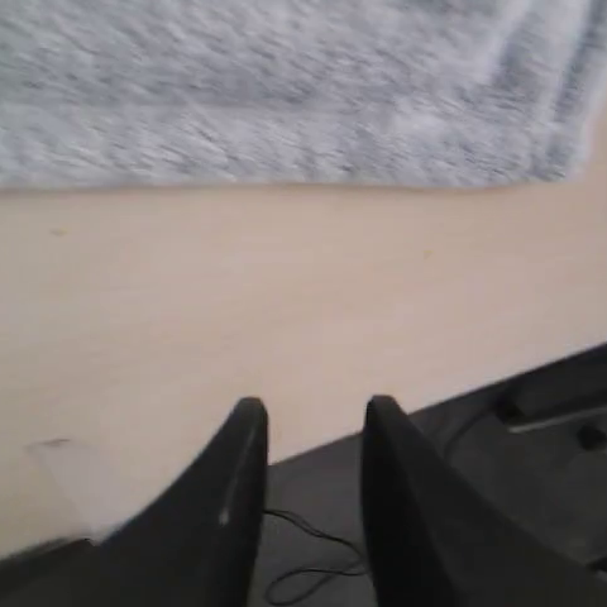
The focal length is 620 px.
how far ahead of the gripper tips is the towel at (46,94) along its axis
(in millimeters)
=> 54 mm forward.
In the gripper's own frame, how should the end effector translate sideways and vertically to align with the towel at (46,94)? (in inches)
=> Move 2.5 in left and 2.4 in up.
